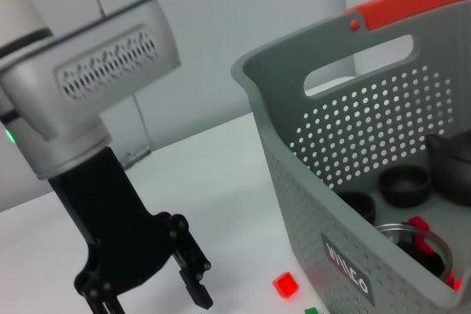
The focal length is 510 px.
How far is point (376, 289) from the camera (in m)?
0.283
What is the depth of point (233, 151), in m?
0.690
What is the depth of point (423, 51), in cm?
47.1
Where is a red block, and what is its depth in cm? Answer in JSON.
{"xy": [284, 283], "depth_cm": 44.9}
